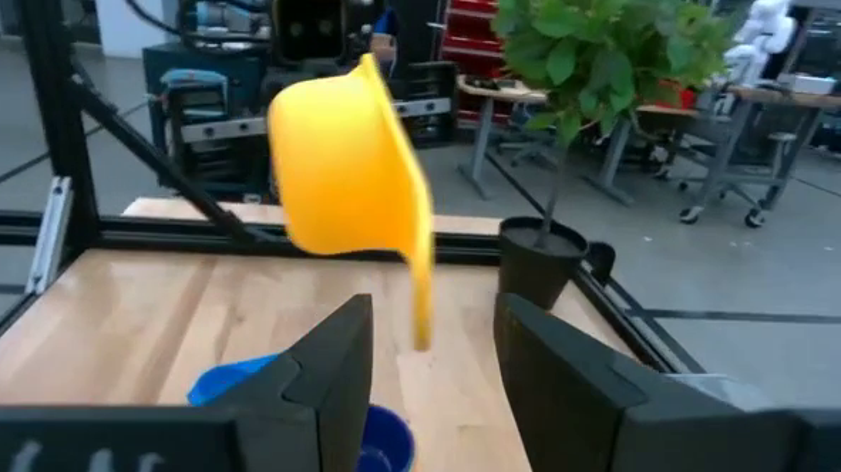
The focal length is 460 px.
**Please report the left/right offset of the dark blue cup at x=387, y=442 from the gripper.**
left by 0.011 m

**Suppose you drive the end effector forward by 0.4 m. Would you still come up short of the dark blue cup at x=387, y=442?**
no

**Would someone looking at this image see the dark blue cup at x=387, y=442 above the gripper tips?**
no

